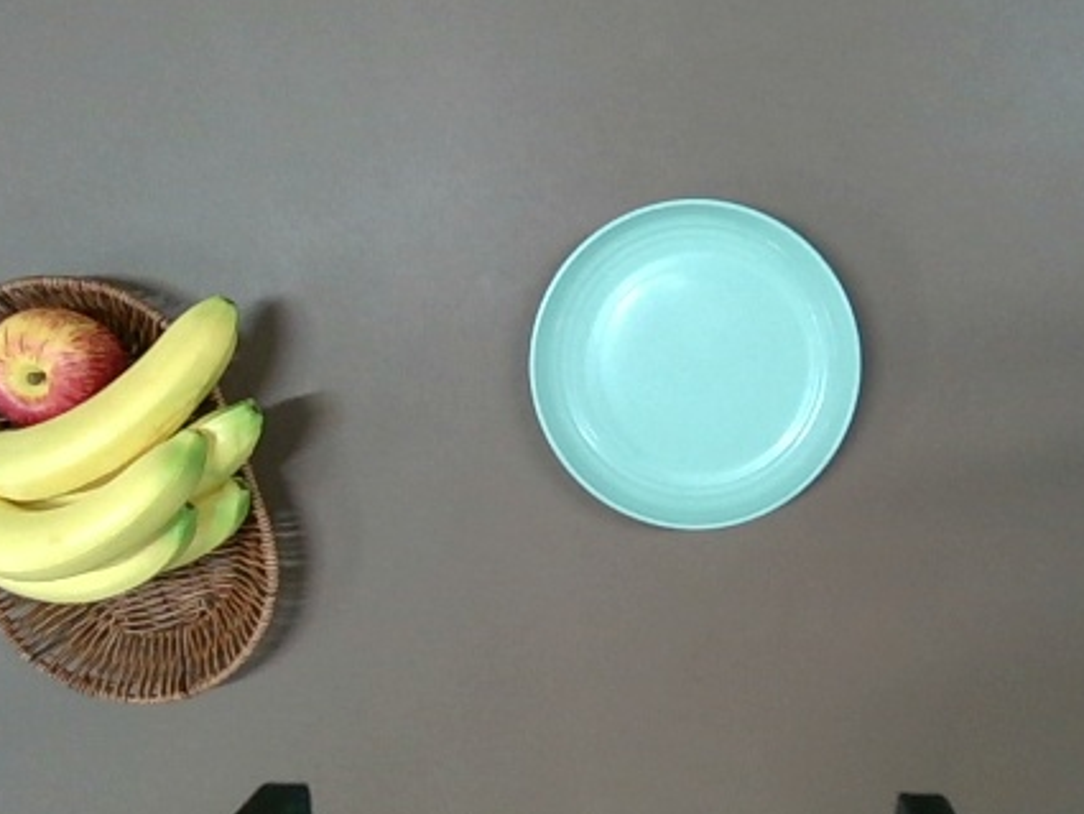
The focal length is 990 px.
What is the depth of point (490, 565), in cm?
65.5
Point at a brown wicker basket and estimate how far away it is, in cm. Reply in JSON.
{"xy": [167, 641], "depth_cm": 66.3}
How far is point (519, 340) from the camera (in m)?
0.622
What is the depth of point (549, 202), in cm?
60.4
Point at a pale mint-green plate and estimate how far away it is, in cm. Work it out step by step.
Location: (695, 363)
Endpoints: (531, 363), (858, 363)
Apparent size = 858 - 531 = 327 px
True size: about 19.8 cm
Distance = focal length * true size / apparent size = 990 * 19.8 / 327 = 59.9 cm
